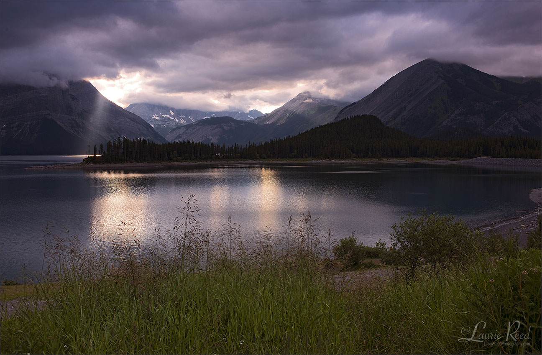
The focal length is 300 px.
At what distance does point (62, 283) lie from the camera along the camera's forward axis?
7340mm

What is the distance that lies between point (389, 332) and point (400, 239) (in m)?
13.4

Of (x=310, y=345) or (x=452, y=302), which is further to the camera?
(x=452, y=302)

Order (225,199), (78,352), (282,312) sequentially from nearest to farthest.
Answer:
(78,352)
(282,312)
(225,199)

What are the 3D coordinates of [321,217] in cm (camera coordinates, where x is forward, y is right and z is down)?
(4672, 778, 613)

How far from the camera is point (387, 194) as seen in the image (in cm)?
7262

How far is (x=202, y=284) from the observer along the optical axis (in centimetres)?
705

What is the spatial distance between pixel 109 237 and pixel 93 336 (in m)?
34.0

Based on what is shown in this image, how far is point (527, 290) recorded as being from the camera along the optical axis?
15.7ft

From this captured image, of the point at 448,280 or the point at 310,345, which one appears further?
the point at 448,280

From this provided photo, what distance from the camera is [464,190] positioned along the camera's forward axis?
77.1m

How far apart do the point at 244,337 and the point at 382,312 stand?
410 centimetres

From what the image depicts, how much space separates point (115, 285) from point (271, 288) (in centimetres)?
376

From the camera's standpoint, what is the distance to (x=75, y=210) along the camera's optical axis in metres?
55.3

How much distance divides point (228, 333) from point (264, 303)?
3.04ft

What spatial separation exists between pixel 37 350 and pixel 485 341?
7719 mm

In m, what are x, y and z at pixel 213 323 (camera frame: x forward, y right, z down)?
(5.41, -1.03, 2.61)

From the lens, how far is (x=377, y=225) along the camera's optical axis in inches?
1647

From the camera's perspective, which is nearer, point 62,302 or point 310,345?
point 310,345

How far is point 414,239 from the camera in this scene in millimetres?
17547

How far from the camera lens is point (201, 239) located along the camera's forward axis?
10398 mm

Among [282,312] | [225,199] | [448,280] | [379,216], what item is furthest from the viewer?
[225,199]

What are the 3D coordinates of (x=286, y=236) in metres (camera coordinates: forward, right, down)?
(32.00, 1.61, 6.28)
